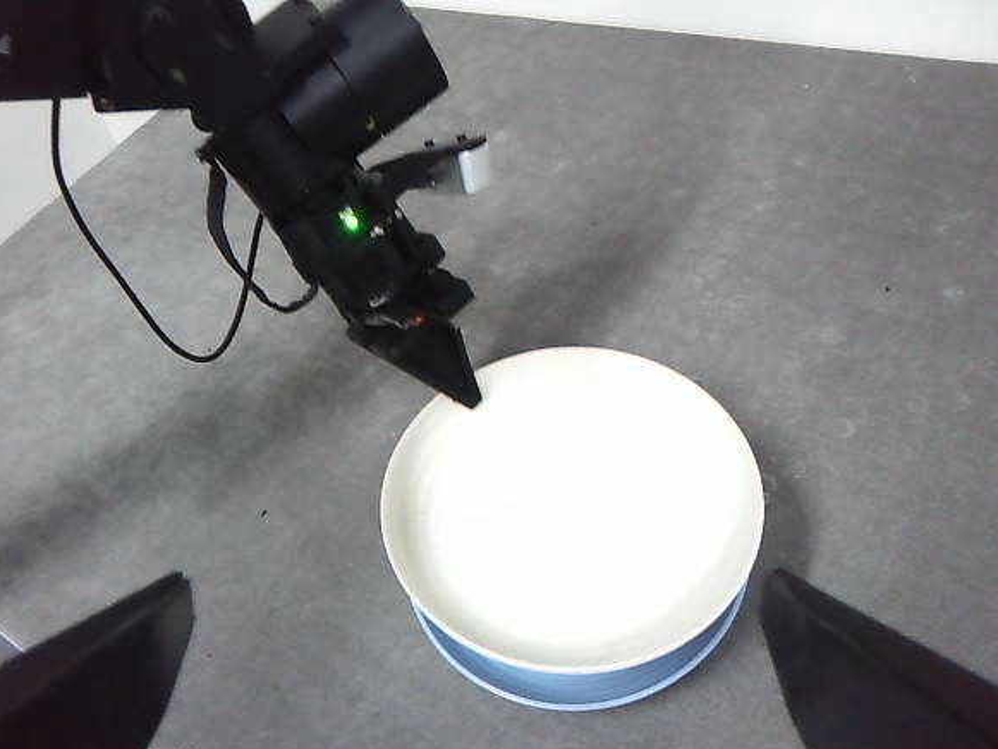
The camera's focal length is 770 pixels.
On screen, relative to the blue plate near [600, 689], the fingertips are higher.
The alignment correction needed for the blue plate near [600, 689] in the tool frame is 63 millimeters right and 203 millimeters down.
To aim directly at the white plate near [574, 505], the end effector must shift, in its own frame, down.
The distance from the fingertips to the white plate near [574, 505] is 315 millimeters.
